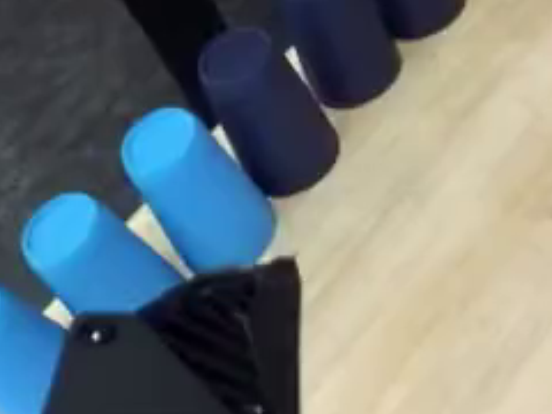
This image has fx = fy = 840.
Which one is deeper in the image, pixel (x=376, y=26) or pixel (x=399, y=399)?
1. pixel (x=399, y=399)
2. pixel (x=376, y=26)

2.

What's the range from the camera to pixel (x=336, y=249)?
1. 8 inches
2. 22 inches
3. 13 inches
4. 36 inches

2.

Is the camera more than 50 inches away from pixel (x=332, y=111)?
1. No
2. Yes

1.

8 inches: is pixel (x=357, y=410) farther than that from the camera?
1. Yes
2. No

1.

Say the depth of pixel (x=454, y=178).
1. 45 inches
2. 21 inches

2.

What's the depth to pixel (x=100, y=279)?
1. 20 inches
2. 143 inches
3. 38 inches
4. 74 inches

1.

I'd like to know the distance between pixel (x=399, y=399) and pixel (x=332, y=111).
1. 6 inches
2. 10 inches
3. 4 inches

2.

